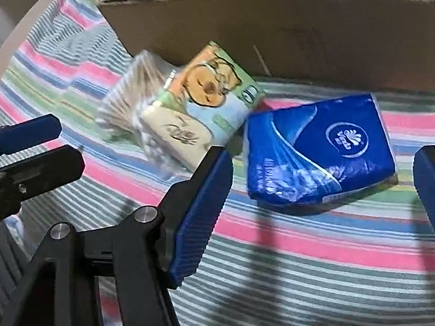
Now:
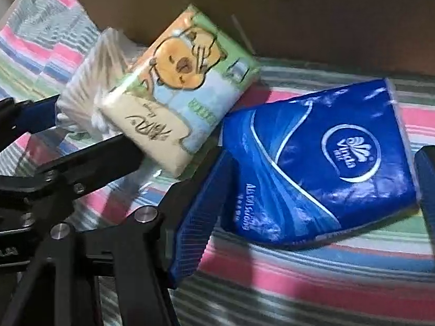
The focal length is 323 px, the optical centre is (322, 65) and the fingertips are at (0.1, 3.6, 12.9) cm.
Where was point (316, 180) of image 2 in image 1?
[323, 157]
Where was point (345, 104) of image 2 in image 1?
[341, 109]
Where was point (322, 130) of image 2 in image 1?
[325, 125]
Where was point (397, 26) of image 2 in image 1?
[377, 55]
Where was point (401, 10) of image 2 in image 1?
[381, 44]
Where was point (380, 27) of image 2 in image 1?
[366, 55]
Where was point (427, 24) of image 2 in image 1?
[399, 53]
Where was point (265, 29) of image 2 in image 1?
[278, 56]
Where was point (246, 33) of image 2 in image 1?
[263, 58]
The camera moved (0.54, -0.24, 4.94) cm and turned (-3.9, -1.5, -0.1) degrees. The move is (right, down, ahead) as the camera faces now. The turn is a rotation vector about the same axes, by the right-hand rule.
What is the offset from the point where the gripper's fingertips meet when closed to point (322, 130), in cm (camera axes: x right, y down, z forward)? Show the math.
Match in image 1: (325, 125)
Lens distortion: too large to triangulate
Depth ~ 12.1 cm
Right of the camera = (x - centre x) * depth / focal length = (322 - 322) * 12.1 / 323 = 0.0 cm
Down from the camera = (y - centre y) * depth / focal length = (130 - 65) * 12.1 / 323 = 2.4 cm
Offset = (right, down, depth) - fingertips = (0.0, 2.4, 12.1) - (0.1, 3.6, 12.9) = (-0.1, -1.2, -0.8) cm
Between the fingers? maybe
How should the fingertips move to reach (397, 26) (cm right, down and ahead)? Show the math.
Match in image 1: (377, 55)
Lens distortion: too large to triangulate
Depth ~ 11.9 cm
Right of the camera = (x - centre x) * depth / focal length = (397 - 322) * 11.9 / 323 = 2.8 cm
Down from the camera = (y - centre y) * depth / focal length = (26 - 65) * 11.9 / 323 = -1.4 cm
Offset = (right, down, depth) - fingertips = (2.8, -1.4, 11.9) - (0.1, 3.6, 12.9) = (2.7, -5.0, -1.0) cm
Between the fingers? no
